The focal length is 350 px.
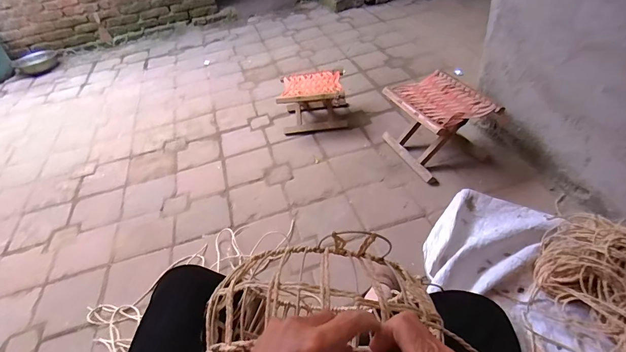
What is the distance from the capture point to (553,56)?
3.319ft

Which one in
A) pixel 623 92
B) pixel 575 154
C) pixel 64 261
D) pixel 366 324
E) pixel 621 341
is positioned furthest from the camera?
pixel 64 261

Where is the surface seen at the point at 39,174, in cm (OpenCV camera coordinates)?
(-126.3, -0.8, 160.4)

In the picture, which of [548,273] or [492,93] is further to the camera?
[492,93]

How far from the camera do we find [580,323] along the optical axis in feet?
2.711

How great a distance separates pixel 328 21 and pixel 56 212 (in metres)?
2.204

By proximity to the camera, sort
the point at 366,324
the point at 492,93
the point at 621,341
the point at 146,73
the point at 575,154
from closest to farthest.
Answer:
the point at 366,324, the point at 621,341, the point at 575,154, the point at 492,93, the point at 146,73

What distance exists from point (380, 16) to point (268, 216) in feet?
6.914

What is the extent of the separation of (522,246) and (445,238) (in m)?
0.214

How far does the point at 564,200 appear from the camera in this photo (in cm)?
112.4

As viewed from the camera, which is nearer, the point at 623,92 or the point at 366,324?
the point at 366,324

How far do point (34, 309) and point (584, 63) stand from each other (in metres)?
1.710

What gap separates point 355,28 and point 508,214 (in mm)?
1867

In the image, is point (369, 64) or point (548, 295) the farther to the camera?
point (369, 64)

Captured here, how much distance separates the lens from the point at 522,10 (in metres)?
1.077

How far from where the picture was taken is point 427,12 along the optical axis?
8.306ft

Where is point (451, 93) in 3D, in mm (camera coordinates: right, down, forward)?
(492, -294, 1238)

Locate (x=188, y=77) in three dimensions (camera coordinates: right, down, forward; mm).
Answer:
(-803, -635, 2250)

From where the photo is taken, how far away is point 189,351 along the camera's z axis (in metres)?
0.409

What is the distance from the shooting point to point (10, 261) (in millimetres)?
1220

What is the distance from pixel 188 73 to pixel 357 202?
164.5cm

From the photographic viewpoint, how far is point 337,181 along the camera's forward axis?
1.309 meters

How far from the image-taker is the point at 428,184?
4.072 feet
